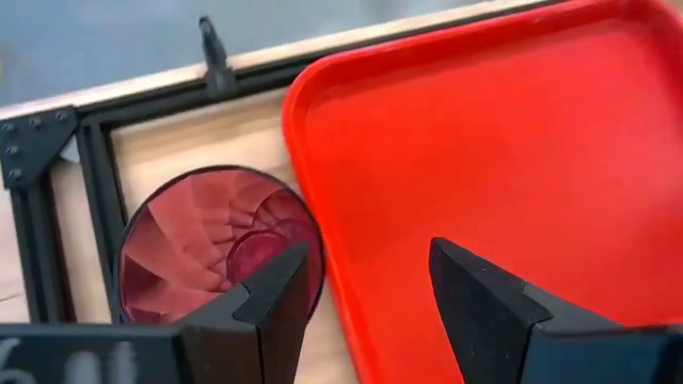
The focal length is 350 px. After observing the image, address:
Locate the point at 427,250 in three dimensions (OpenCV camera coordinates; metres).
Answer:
(0.077, 0.051, 0.317)

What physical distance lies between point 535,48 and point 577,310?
392mm

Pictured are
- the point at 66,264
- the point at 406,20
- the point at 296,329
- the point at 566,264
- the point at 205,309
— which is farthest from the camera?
the point at 406,20

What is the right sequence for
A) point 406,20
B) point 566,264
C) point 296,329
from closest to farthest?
1. point 296,329
2. point 566,264
3. point 406,20

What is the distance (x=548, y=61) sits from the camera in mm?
370

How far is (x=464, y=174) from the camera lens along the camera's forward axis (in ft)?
1.100

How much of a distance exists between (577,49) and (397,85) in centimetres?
21.3

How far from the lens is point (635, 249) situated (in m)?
0.339

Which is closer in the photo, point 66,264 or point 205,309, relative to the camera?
point 205,309

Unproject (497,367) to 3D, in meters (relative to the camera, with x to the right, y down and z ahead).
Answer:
(0.031, 0.035, 0.070)

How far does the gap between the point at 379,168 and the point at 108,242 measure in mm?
241

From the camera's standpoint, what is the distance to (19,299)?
0.264 m

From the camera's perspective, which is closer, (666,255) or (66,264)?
(66,264)

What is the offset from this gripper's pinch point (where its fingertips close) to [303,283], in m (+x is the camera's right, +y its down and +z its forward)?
(-0.020, 0.004, -0.021)

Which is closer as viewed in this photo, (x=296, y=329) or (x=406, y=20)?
(x=296, y=329)

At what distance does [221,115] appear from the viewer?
322 millimetres

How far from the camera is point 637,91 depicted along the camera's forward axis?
1.229 feet

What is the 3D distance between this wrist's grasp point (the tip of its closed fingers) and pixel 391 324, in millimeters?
216

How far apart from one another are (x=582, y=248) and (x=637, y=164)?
0.376 ft

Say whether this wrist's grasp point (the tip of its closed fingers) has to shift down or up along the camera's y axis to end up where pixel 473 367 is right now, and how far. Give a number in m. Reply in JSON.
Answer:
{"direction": "down", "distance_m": 0.021}

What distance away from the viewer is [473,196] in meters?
0.332

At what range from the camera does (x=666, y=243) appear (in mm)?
343

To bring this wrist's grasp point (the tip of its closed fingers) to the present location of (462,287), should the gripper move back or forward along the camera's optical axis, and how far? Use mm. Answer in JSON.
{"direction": "back", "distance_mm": 26}

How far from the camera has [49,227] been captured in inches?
10.80

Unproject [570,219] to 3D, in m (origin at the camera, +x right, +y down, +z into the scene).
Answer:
(0.223, 0.024, 0.338)

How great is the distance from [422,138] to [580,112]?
178mm

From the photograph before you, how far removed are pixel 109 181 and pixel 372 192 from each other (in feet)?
0.742
